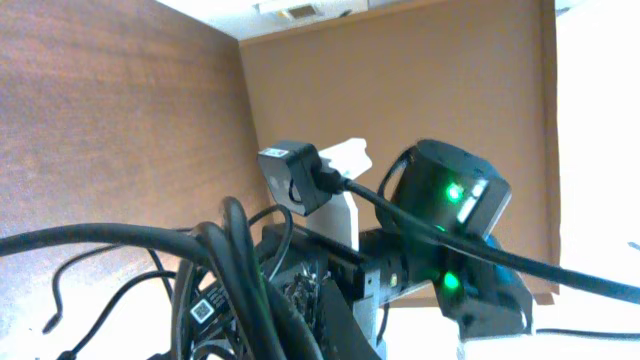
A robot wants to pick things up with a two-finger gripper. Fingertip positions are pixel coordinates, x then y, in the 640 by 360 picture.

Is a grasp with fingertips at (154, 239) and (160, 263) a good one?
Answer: No

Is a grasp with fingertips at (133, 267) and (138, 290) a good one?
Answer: Yes

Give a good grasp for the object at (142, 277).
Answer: [[127, 269], [134, 291]]

